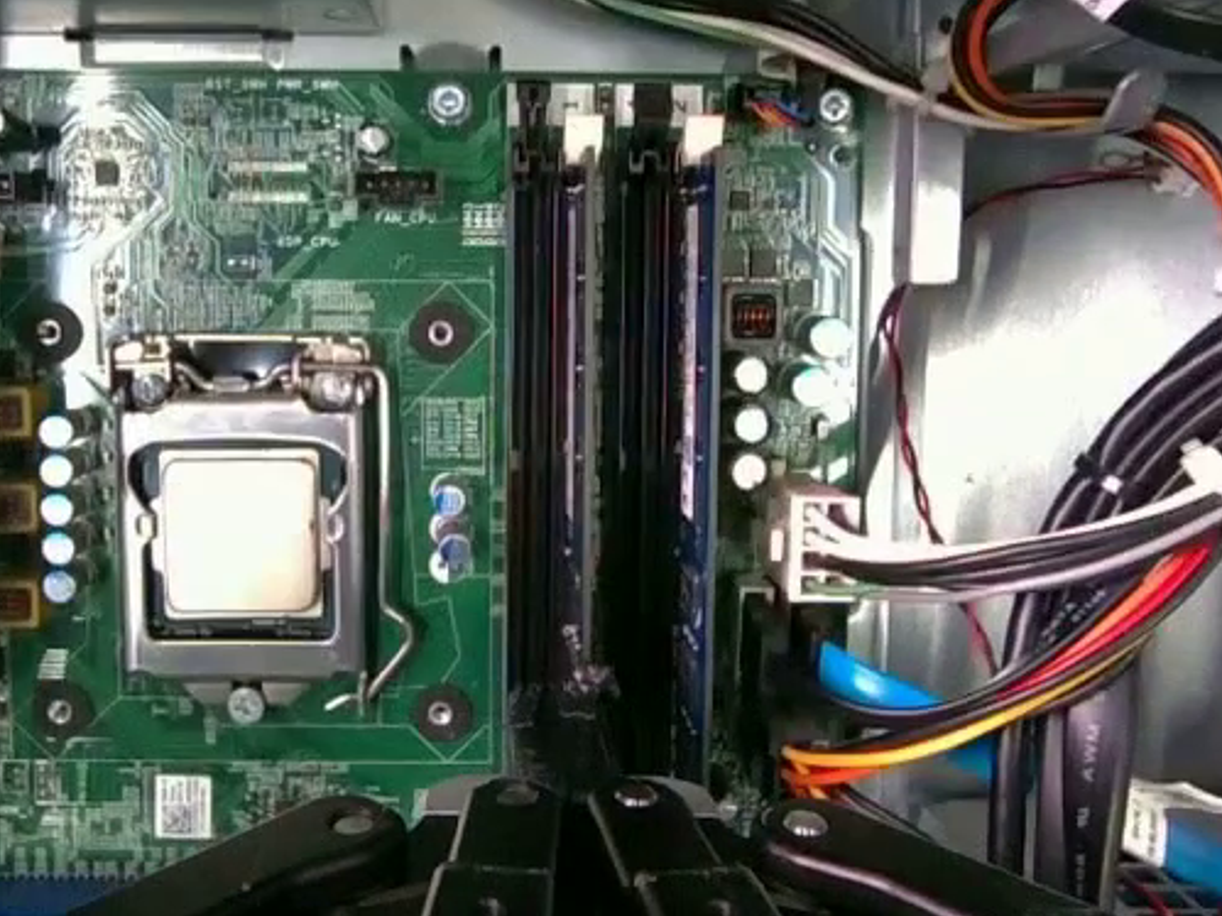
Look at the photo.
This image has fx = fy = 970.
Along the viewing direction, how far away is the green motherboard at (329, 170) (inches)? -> about 7.3 inches
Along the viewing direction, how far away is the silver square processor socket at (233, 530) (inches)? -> about 7.2 inches
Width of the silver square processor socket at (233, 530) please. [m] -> about 0.030 meters
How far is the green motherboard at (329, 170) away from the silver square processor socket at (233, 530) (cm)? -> about 7.0 centimeters
